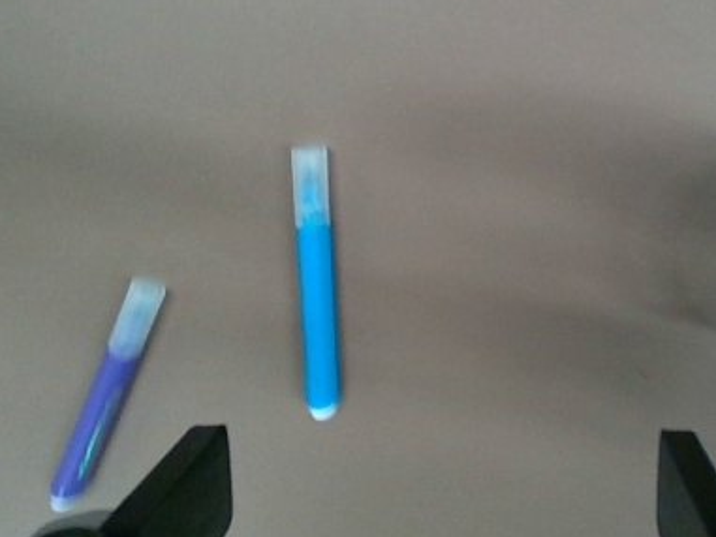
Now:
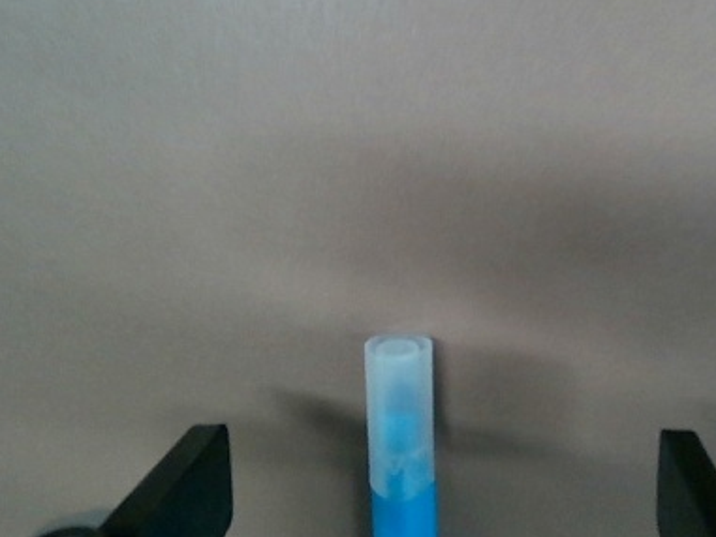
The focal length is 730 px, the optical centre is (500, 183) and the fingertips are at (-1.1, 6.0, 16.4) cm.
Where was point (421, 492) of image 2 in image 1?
[321, 228]
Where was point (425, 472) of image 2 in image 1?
[323, 217]
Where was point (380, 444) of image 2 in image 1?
[300, 200]
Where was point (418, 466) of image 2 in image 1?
[319, 213]
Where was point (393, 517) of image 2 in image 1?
[306, 239]
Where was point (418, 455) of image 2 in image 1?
[320, 207]
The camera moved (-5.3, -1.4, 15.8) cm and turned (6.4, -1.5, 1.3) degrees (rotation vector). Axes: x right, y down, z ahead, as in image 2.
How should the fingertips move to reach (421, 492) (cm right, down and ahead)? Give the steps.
In image 1: (321, 228)
Lens distortion: small
Without the rotation = (321, 228) rotated by (-6.4, 1.5, -1.3) degrees = (341, 314)
Parallax in y = 314 - 492 = -178 px
Pixels from centre = 314 - 183 = 131 px
Depth = (focal length · move down - pixels from centre · move ahead) / parallax = (730 · (-1.4) - 131 · 15.8) / (-178) = (-1022 - 2069.8) / (-178) = -3091.8 / (-178) = 17.4 cm
Right of the camera = (x - centre x) · depth / focal length = (421 - 500) · 17.4 / 730 = -1.9 cm
Down from the camera = (y - centre y) · depth / focal length = (492 - 183) · 17.4 / 730 = 7.4 cm
From the fingertips = (right, down, depth) - fingertips = (-1.9, 7.4, 17.4) - (-1.1, 6.0, 16.4) = (-0.8, 1.4, 1.0) cm
Would the fingertips close on that exact spot? maybe
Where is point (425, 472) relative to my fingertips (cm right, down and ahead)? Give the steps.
In image 1: (323, 217)
Lens distortion: small
Without the rotation = (323, 217) rotated by (-6.4, 1.5, -1.3) degrees = (343, 303)
Parallax in y = 303 - 472 = -169 px
Pixels from centre = 303 - 183 = 120 px
Depth = (focal length · move down - pixels from centre · move ahead) / parallax = (730 · (-1.4) - 120 · 15.8) / (-169) = (-1022 - 1896) / (-169) = -2918 / (-169) = 17.3 cm
Right of the camera = (x - centre x) · depth / focal length = (425 - 500) · 17.3 / 730 = -1.8 cm
Down from the camera = (y - centre y) · depth / focal length = (472 - 183) · 17.3 / 730 = 6.8 cm
From the fingertips = (right, down, depth) - fingertips = (-1.8, 6.8, 17.3) - (-1.1, 6.0, 16.4) = (-0.7, 0.8, 0.9) cm
Would the fingertips close on that exact spot? maybe
